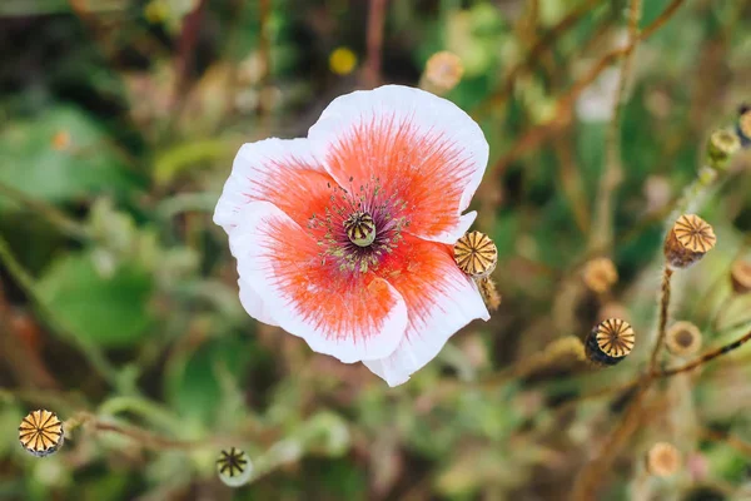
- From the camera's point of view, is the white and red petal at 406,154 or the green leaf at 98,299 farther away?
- The green leaf
